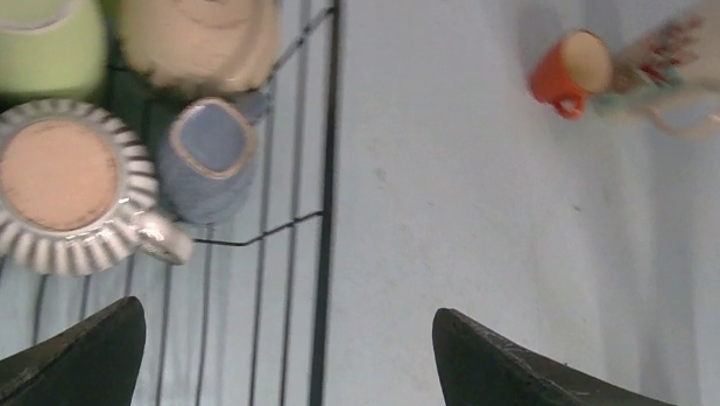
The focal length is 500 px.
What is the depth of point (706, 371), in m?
0.57
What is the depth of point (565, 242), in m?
0.51
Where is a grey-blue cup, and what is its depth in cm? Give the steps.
Position in the image: (207, 163)
Edge pixels: (159, 145), (256, 162)
Size in the image = √((256 − 159)² + (162 − 145)²) = 98 px
Physical size ≈ 5.4 cm
Depth = focal length × physical size ÷ size in the image = 500 × 5.4 ÷ 98 = 27.6 cm
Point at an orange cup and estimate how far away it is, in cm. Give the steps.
Position in the image: (571, 74)
Edge pixels: (549, 50), (594, 94)
Size in the image = √((594 − 549)² + (94 − 50)²) = 63 px
Physical size ≈ 6.0 cm
Depth = focal length × physical size ÷ size in the image = 500 × 6.0 ÷ 63 = 47.6 cm
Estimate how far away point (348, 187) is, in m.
0.43
